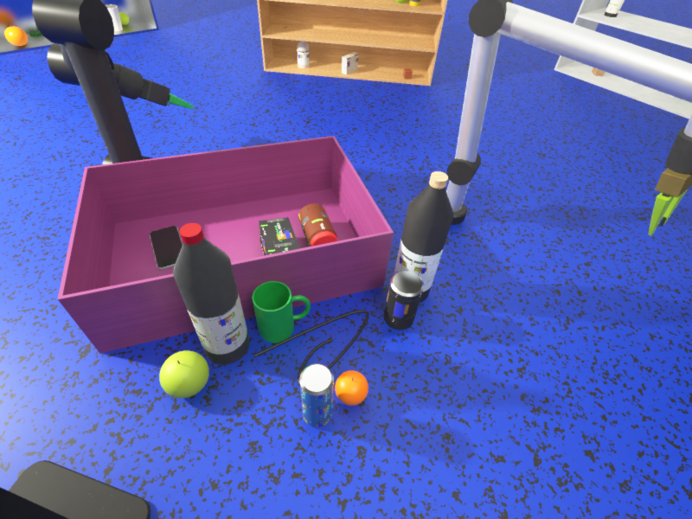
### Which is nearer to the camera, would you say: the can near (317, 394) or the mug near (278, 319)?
Should be the can.

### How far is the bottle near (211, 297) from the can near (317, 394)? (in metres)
About 0.22m apart.

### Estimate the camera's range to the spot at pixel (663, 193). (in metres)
Around 0.77m.

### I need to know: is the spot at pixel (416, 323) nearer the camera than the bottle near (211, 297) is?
no

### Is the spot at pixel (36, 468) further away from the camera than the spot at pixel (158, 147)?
no

